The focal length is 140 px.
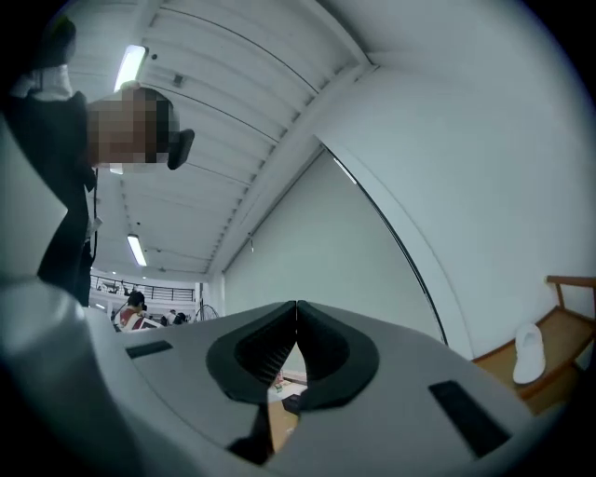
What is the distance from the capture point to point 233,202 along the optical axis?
6.837 ft

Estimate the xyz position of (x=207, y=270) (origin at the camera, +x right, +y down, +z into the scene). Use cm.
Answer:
(-258.1, 99.2, 352.8)

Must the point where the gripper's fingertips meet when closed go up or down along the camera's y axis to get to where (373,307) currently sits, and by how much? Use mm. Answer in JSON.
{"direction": "down", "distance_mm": 407}

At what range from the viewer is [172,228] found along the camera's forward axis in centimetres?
207.8

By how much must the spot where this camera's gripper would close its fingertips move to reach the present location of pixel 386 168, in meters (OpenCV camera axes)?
(0.507, -0.440, 0.586)

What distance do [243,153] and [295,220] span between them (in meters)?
1.061

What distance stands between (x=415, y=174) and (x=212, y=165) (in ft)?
6.629

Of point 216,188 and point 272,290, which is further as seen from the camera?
point 216,188

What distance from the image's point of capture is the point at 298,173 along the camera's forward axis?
158.6cm

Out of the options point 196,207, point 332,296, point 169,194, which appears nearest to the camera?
point 332,296

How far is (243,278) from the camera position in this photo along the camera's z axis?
2194 millimetres

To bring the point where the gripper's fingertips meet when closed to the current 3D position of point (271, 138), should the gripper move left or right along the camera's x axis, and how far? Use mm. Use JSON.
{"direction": "left", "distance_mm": 316}

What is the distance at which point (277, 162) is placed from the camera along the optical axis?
144.2cm

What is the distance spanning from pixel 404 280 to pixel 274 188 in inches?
62.89

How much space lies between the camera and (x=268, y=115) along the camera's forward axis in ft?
4.073

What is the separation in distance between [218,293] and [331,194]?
3.179 metres

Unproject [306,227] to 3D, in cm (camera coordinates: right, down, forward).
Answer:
(7.7, -7.4, 134.9)

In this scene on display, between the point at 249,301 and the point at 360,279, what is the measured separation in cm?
170.7

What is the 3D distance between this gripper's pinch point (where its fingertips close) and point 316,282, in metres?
1.107

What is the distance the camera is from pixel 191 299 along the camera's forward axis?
4.681 metres

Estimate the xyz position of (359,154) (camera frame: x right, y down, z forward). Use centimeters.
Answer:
(41.0, -54.6, 83.1)

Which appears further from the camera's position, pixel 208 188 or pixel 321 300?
pixel 208 188

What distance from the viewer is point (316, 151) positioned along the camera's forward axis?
4.614 ft

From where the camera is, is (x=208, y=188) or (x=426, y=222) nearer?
(x=426, y=222)

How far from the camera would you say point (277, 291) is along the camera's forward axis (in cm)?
150.2

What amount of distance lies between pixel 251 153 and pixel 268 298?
178.7cm

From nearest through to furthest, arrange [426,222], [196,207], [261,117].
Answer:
1. [426,222]
2. [261,117]
3. [196,207]
